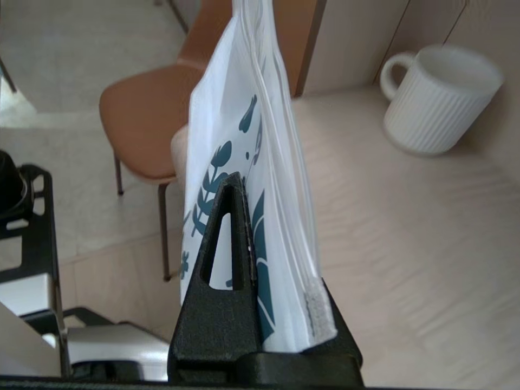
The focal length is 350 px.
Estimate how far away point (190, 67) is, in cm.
103.2
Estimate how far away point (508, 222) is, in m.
0.36
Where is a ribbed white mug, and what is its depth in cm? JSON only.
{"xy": [436, 102], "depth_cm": 36.8}
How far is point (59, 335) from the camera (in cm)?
44.2
